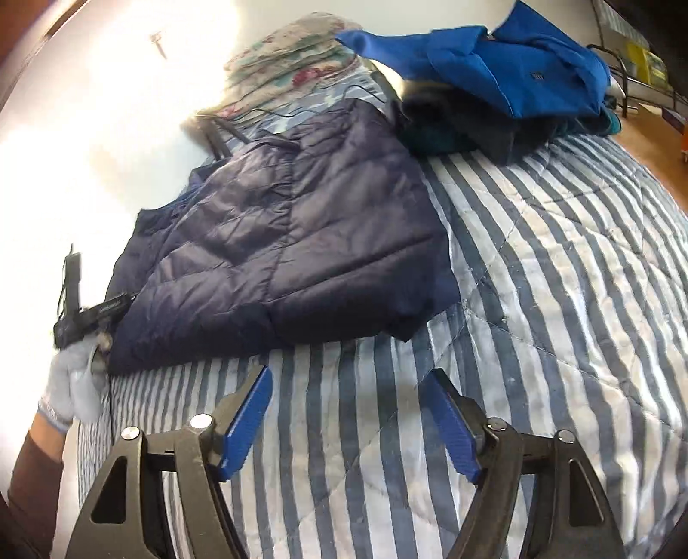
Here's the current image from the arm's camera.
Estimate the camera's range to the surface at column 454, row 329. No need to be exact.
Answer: Around 14 cm.
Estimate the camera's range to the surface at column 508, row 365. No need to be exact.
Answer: Around 12 cm.
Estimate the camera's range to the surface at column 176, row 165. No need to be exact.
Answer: Around 67 cm.
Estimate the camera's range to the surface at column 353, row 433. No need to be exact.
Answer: Around 14 cm.
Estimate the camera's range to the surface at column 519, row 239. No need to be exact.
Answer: Around 15 cm.
